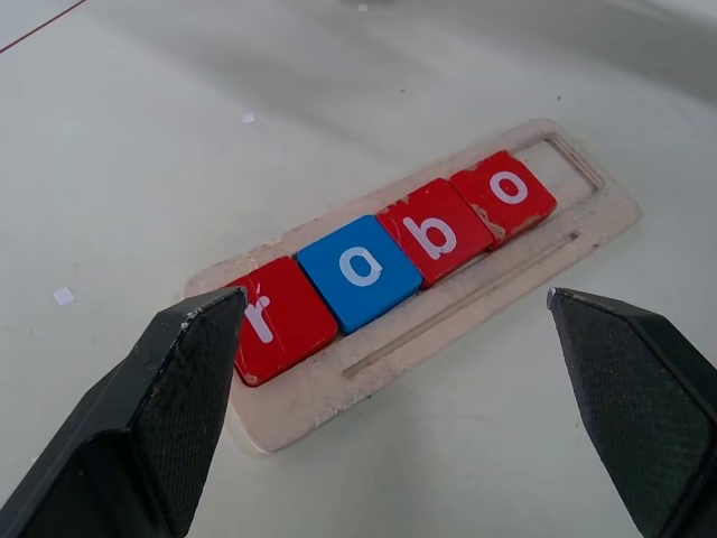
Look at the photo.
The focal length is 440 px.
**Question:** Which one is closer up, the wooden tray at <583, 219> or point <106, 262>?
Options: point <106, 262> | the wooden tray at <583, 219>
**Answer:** point <106, 262>

